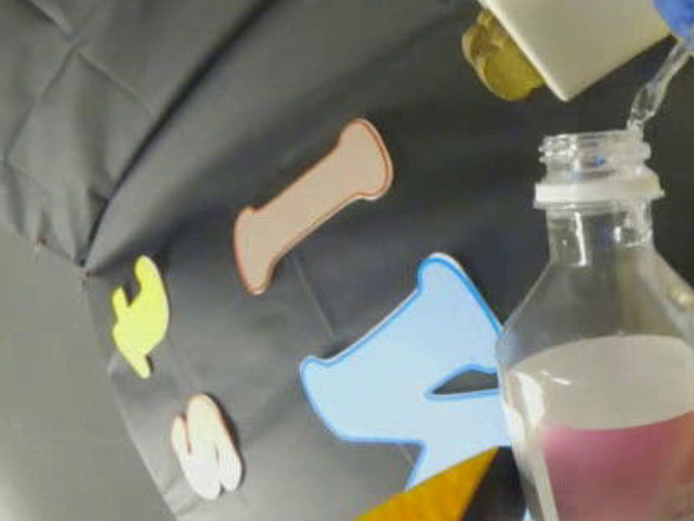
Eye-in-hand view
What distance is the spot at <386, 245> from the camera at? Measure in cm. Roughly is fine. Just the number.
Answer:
59
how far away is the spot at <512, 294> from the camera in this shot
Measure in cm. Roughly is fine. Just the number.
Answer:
51
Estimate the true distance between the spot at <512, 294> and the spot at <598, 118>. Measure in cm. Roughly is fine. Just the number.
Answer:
22
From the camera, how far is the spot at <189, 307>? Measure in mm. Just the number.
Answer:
736
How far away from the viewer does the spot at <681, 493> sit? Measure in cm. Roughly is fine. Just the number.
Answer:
9
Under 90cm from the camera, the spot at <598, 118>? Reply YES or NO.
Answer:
YES
